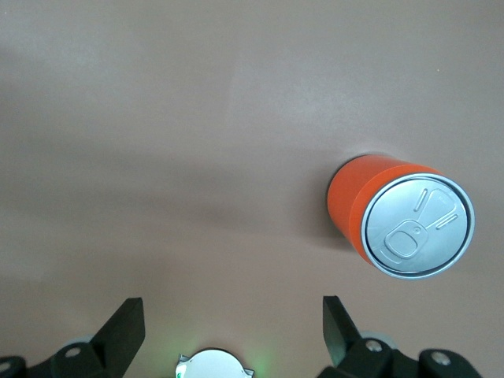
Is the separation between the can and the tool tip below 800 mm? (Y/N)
Y
